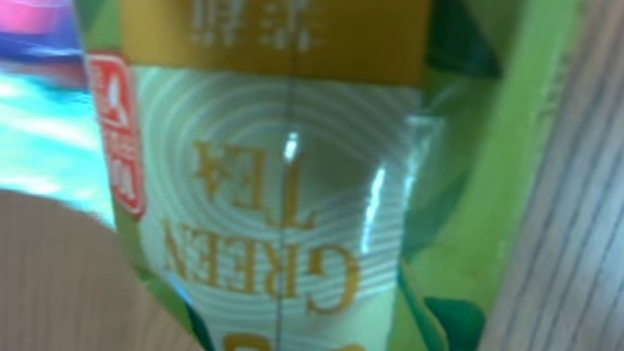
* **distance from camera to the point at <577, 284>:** 207 millimetres
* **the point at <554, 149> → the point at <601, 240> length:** 51 millimetres
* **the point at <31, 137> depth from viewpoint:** 221 millimetres
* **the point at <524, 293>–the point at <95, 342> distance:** 246 millimetres
